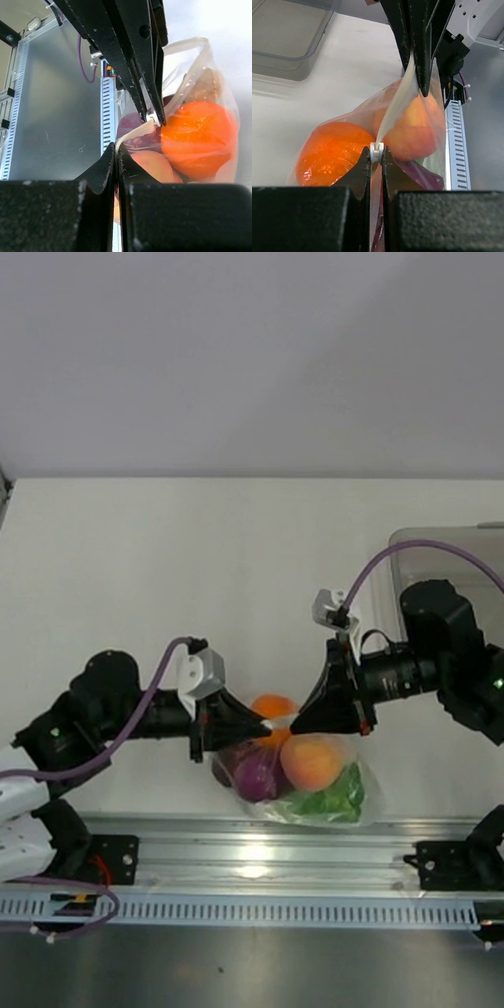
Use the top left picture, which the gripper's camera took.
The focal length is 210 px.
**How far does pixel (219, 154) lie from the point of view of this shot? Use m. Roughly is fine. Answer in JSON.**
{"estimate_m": 0.23}

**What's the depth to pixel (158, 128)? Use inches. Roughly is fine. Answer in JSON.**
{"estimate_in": 9}

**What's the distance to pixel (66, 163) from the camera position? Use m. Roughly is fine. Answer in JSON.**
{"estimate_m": 0.51}

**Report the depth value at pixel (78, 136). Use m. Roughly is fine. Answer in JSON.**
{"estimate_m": 0.52}

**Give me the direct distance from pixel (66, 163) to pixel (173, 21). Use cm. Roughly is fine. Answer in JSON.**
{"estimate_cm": 43}

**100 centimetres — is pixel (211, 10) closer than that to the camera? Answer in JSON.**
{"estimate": true}

